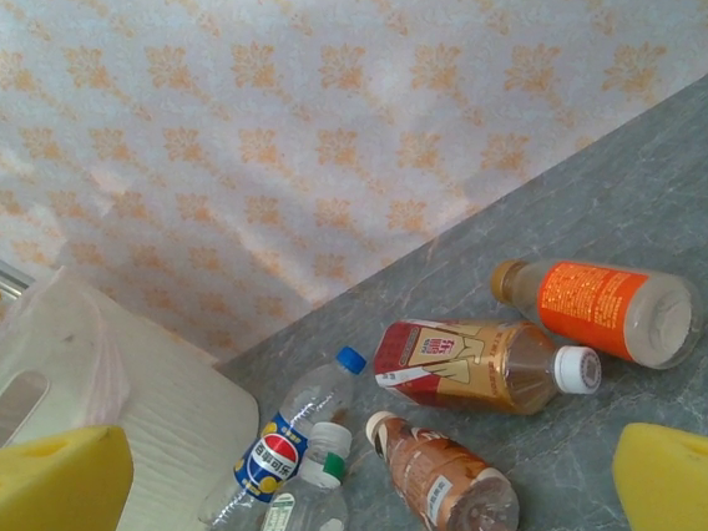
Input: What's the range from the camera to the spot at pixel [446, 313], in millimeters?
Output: 499 millimeters
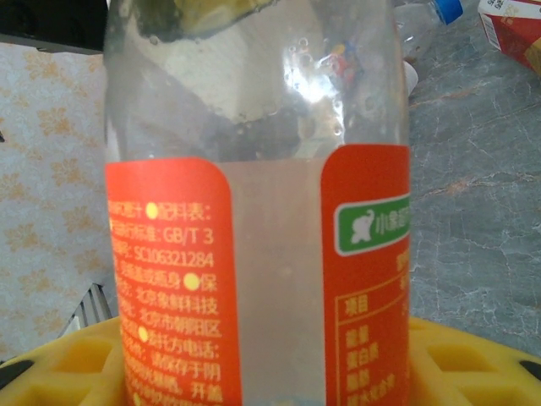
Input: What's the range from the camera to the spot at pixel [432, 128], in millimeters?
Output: 305 millimeters
